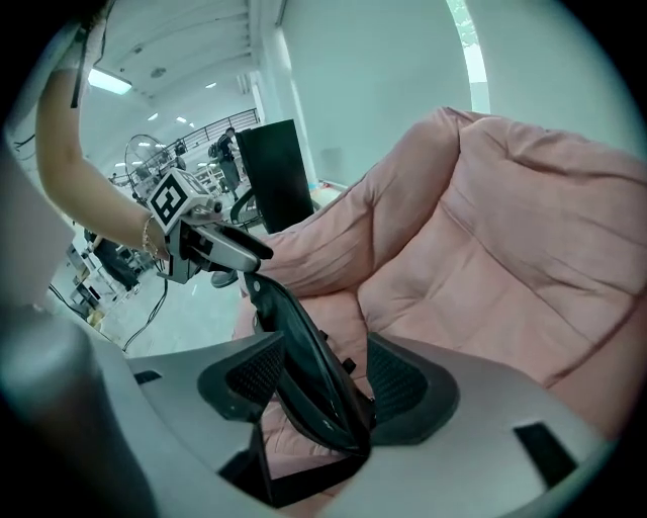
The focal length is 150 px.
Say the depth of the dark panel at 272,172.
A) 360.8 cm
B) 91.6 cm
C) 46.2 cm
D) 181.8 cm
B)
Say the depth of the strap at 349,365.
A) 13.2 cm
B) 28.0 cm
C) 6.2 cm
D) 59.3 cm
B)
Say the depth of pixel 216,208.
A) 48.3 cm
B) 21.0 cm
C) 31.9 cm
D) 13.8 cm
B)
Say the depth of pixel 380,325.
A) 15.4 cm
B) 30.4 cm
B)
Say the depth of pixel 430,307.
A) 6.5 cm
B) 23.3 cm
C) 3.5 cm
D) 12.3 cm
B)
